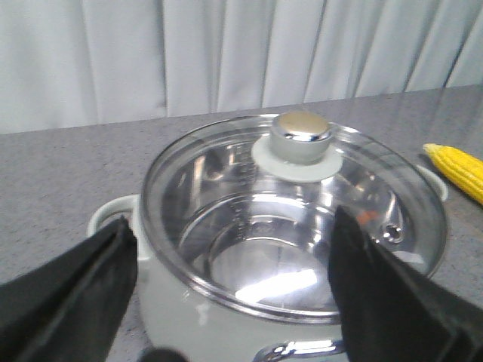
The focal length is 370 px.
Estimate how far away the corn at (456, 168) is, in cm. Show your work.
Real size ≈ 4.3 cm
Endpoints: (449, 179), (468, 154)
Size in the image = √((468 − 449)² + (179 − 154)²) = 31 px
Depth = focal length × real size ÷ size in the image = 370 × 4.3 ÷ 31 = 51.3 cm
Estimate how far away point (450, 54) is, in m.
0.84
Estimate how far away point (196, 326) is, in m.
0.23
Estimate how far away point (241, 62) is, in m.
0.67
